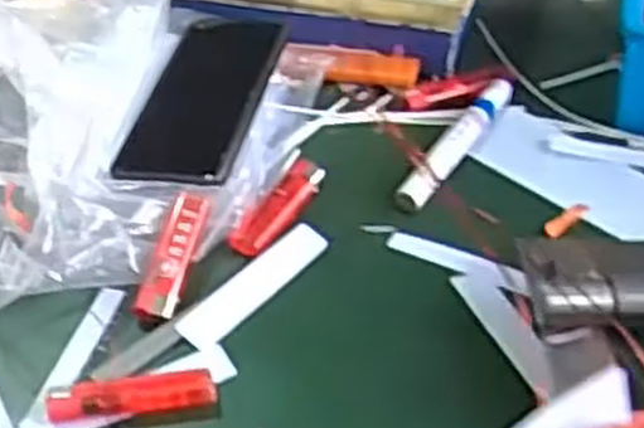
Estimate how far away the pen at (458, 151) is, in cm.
63.5
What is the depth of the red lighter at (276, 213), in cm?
60.5
